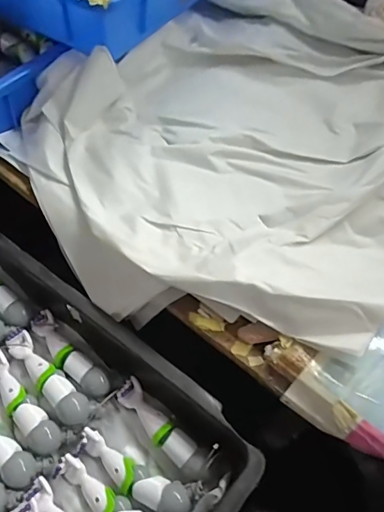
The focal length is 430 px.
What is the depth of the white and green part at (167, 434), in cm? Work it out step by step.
Edge pixels: (122, 386), (205, 476)
True size ≈ 13.3 cm
Size in pixels = √((205 - 122)² + (476 - 386)²) = 122 px
Depth = focal length · true size / size in pixels = 430 · 13.3 / 122 = 46.9 cm
